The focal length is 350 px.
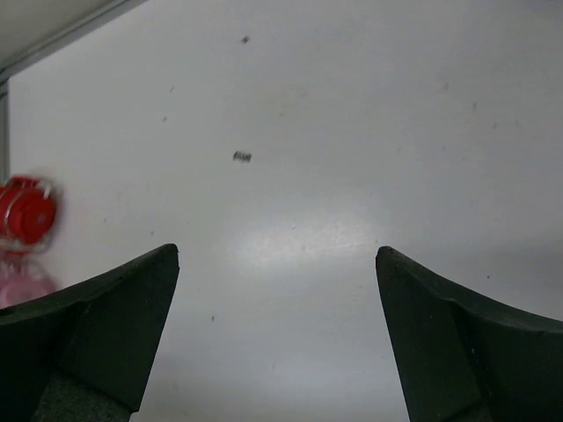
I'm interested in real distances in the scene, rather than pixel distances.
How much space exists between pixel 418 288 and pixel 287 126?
0.373 meters

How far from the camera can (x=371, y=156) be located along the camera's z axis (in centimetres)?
39.9

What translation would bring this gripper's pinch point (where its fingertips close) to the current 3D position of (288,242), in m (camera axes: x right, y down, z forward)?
(0.005, 0.023, 0.284)

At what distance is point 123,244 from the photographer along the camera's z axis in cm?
55.1

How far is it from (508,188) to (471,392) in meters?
0.329

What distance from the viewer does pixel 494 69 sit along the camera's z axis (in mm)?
354

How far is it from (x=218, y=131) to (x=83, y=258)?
33.5 centimetres

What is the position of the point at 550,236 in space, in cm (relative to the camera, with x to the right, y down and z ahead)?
(24.7, 2.7, 32.3)

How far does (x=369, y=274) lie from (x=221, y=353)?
0.230m

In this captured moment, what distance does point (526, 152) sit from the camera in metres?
0.336

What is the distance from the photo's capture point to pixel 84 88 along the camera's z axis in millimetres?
622

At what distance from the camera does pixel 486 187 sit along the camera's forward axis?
34.8 centimetres

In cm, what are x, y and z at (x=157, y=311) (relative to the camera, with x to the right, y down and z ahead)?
(-4.8, 3.8, 12.5)

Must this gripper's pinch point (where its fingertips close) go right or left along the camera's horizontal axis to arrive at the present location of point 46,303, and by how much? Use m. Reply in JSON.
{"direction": "left", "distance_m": 0.052}

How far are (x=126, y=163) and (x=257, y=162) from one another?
246 mm

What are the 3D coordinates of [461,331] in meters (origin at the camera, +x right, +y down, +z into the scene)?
(0.038, 0.027, 0.075)

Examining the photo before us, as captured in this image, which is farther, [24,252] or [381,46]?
[24,252]

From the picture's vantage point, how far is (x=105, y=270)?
56.3cm

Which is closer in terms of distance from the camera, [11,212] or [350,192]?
[350,192]

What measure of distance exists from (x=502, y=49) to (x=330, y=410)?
0.435 meters

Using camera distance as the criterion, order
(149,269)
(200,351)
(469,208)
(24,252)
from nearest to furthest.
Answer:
(149,269) < (469,208) < (200,351) < (24,252)

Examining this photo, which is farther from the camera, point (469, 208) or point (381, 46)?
point (381, 46)

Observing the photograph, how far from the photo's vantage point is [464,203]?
35.5 cm

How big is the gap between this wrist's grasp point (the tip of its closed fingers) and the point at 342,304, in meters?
0.275

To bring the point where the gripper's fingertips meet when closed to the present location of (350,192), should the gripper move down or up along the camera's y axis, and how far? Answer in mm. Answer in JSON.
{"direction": "up", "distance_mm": 38}

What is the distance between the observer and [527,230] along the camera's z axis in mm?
331

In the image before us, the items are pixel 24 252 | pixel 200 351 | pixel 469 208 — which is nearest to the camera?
pixel 469 208
